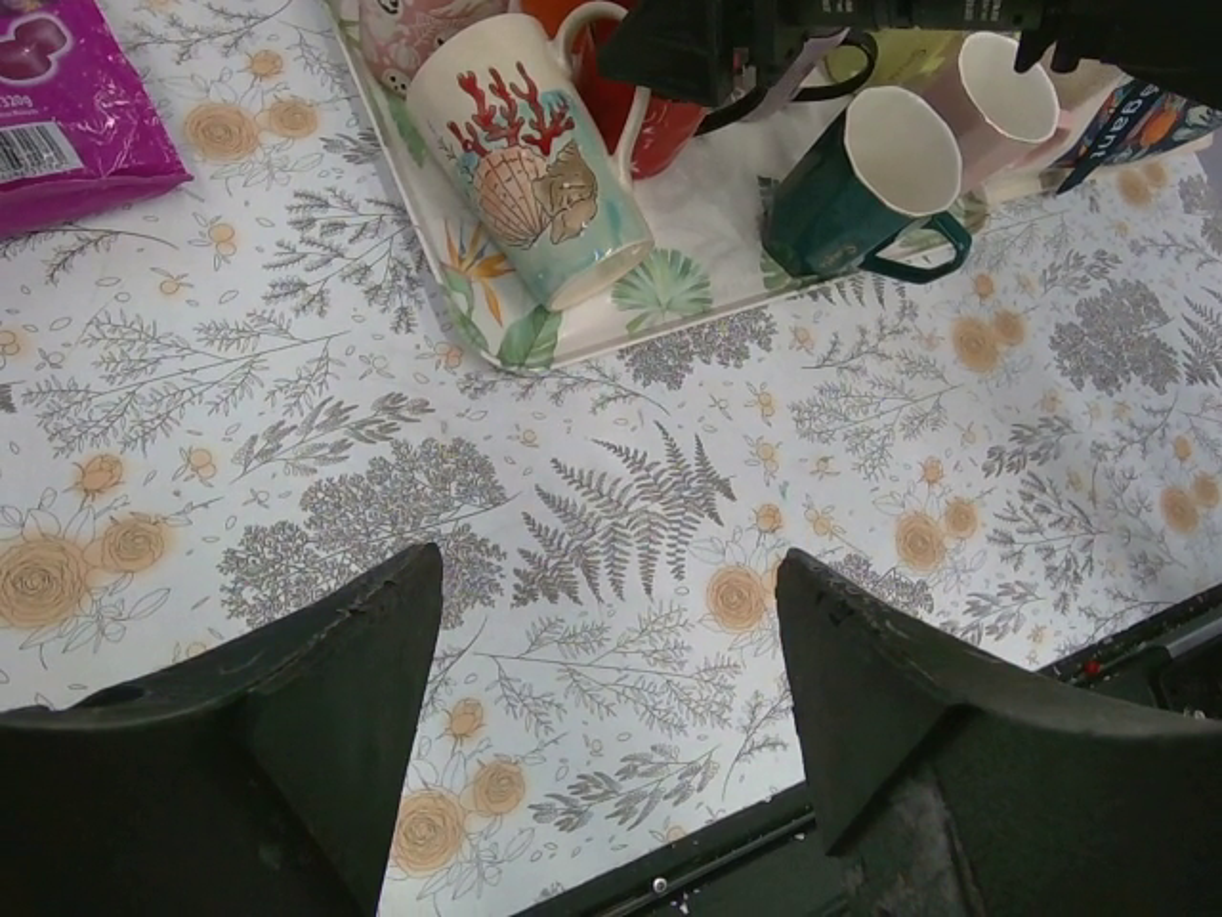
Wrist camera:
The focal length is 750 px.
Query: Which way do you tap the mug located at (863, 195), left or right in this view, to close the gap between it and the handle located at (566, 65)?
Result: Left
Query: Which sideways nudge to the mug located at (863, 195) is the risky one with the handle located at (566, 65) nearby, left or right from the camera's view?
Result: Left
